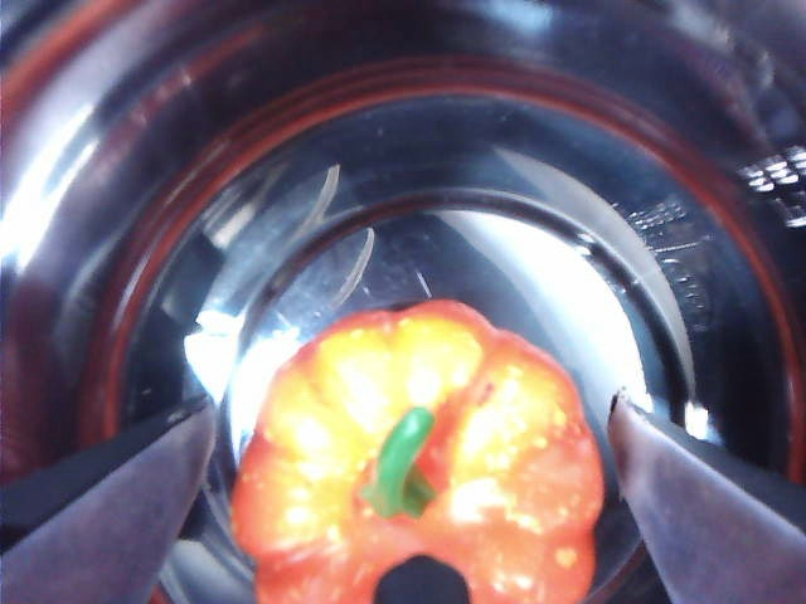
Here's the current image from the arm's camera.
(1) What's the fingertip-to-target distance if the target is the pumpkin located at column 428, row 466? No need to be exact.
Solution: Something like 3 cm.
